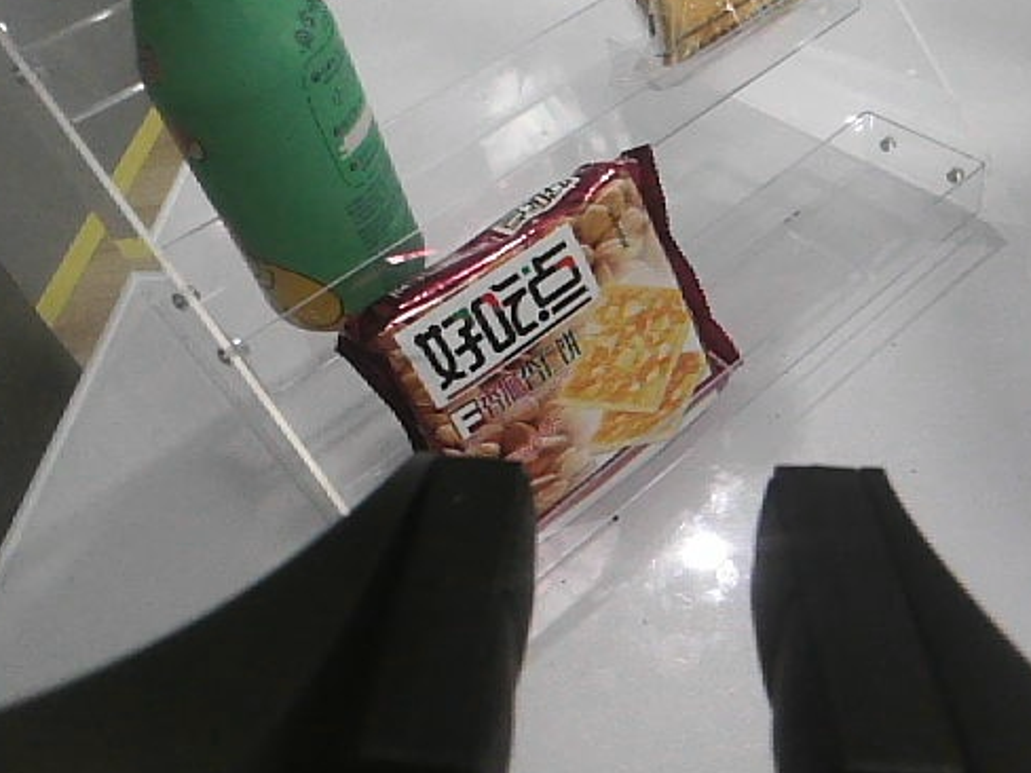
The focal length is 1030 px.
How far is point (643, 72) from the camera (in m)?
0.48
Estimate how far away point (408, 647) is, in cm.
8.2
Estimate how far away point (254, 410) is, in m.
0.53
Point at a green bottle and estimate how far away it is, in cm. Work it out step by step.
Pixel: (241, 55)
Edge pixels: (155, 102), (331, 14)
Size in pixels = sqrt((331 - 155)^2 + (102 - 14)^2) = 197 px
Real size ≈ 6.4 cm
Depth = focal length * real size / size in pixels = 1030 * 6.4 / 197 = 33.5 cm
